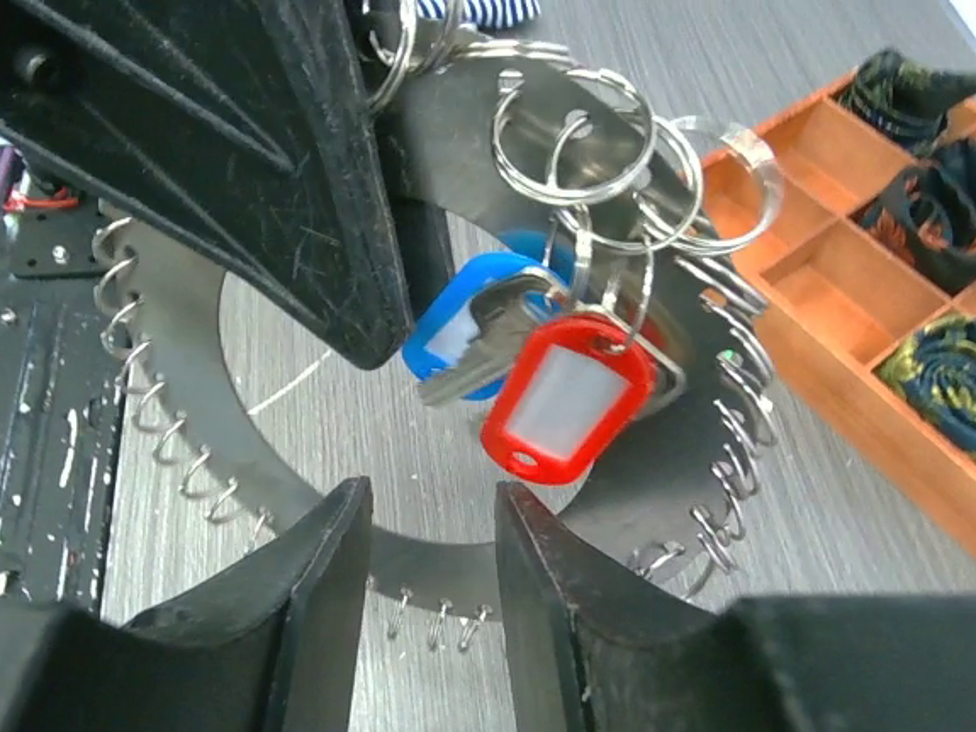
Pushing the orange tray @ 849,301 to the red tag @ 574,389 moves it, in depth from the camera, closer
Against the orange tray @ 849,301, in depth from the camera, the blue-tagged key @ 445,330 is closer.
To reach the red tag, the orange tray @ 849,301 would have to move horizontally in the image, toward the left.
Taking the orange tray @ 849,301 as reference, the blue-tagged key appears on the left side in the photo.
